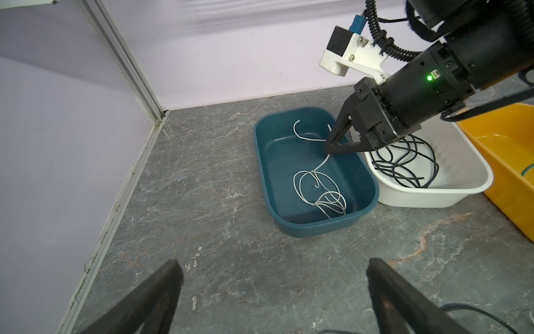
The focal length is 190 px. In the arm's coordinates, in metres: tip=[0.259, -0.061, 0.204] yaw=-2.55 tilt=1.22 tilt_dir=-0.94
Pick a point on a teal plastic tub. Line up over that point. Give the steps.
Teal plastic tub: at (288, 154)
Where the gripper would land: (282, 321)
Offset right in the picture ≈ 0.027 m
Offset up in the picture ≈ 0.264 m
Picture right, in the arm's axes = (cos(yaw), sin(yaw)) = (cos(-2.55), sin(-2.55)) = (-0.830, -0.558)
Picture up, in the arm's axes = (-sin(yaw), cos(yaw)) = (0.558, -0.830)
Move = offset right · picture right + offset up · picture up = 0.027 · (-0.830, -0.558) + 0.264 · (0.558, -0.830) = (0.125, -0.234) m
Target = tip + move = (0.259, -0.061) + (0.125, -0.234) = (0.384, -0.295) m
Distance to move = √(0.125² + (-0.234)²) = 0.265 m
Lined up before the move (within 0.02 m)? 0.265 ≥ 0.02, so no
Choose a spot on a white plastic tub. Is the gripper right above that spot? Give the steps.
White plastic tub: at (464, 177)
Where the gripper would land: (282, 321)
Offset right in the picture ≈ 0.296 m
Offset up in the picture ≈ 0.159 m
Picture right, in the arm's axes = (cos(yaw), sin(yaw)) = (cos(-2.55), sin(-2.55)) = (-0.830, -0.558)
Picture up, in the arm's axes = (-sin(yaw), cos(yaw)) = (0.558, -0.830)
Move = offset right · picture right + offset up · picture up = 0.296 · (-0.830, -0.558) + 0.159 · (0.558, -0.830) = (-0.157, -0.297) m
Target = tip + move = (0.259, -0.061) + (-0.157, -0.297) = (0.102, -0.358) m
Distance to move = √((-0.157)² + (-0.297)²) = 0.336 m
Lined up (within 0.02 m)? 0.336 ≥ 0.02, so no
